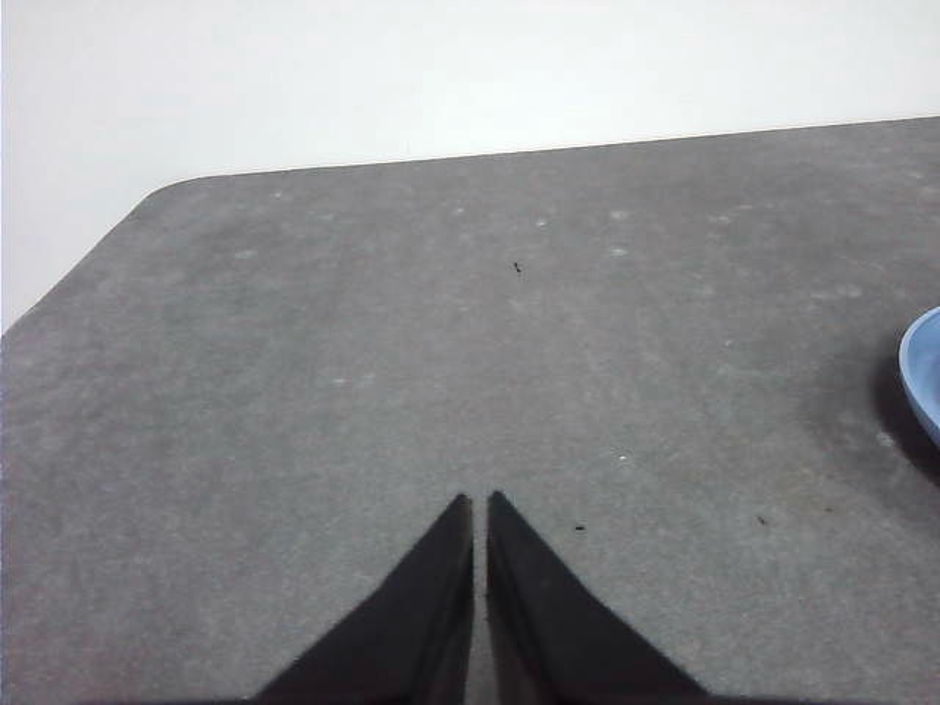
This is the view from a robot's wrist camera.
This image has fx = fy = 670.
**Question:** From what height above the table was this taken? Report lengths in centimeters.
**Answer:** 21.0 cm

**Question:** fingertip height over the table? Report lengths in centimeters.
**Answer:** 11.8 cm

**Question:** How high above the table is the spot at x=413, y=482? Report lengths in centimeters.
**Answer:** 0.0 cm

